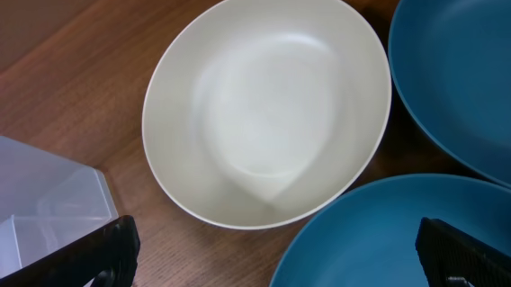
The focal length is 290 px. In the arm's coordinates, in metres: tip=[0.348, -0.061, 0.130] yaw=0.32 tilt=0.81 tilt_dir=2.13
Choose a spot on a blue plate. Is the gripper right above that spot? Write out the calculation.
Blue plate: pixel (353, 249)
Spot straight below the gripper: (324, 231)
Gap right in the image ~ 0.017 m
Gap up in the image ~ -0.013 m
Image right, in the arm's axes = (cos(yaw), sin(yaw)) = (cos(0.32), sin(0.32)) = (0.949, 0.315)
Image up, in the arm's axes = (-sin(yaw), cos(yaw)) = (-0.315, 0.949)
Move = gap right * image right + gap up * image up = 0.017 * (0.949, 0.315) + (-0.013) * (-0.315, 0.949) = (0.020, -0.007) m
Target = tip + move = (0.348, -0.061) + (0.020, -0.007) = (0.368, -0.068) m
Distance to move = sqrt(0.020**2 + (-0.007)**2) = 0.021 m
Lined up (within 0.02 m)? 0.021 >= 0.02, so no
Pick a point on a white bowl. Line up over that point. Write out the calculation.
White bowl: pixel (268, 94)
Spot straight below the gripper: (324, 231)
Gap right in the image ~ -0.053 m
Gap up in the image ~ 0.121 m
Image right, in the arm's axes = (cos(yaw), sin(yaw)) = (cos(0.32), sin(0.32)) = (0.949, 0.315)
Image up, in the arm's axes = (-sin(yaw), cos(yaw)) = (-0.315, 0.949)
Move = gap right * image right + gap up * image up = -0.053 * (0.949, 0.315) + 0.121 * (-0.315, 0.949) = (-0.088, 0.098) m
Target = tip + move = (0.348, -0.061) + (-0.088, 0.098) = (0.260, 0.037) m
Distance to move = sqrt((-0.088)**2 + 0.098**2) = 0.132 m
Lined up before moving (within 0.02 m)? 0.132 >= 0.02, so no
